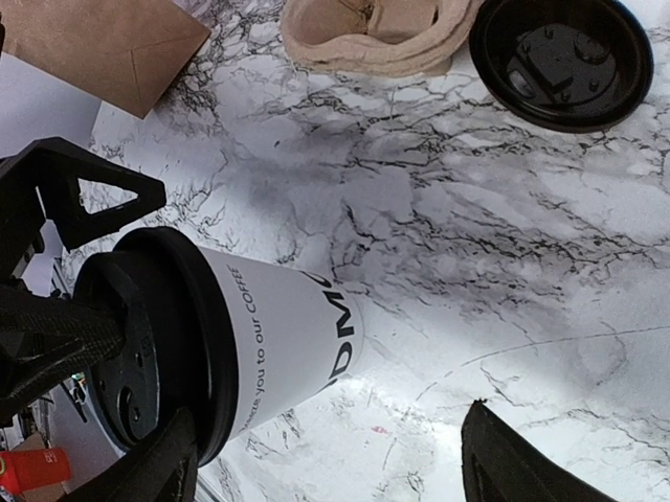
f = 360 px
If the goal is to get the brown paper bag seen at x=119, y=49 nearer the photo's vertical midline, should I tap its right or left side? left
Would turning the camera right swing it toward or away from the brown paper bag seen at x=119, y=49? away from
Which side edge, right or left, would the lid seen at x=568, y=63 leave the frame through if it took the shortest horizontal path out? right
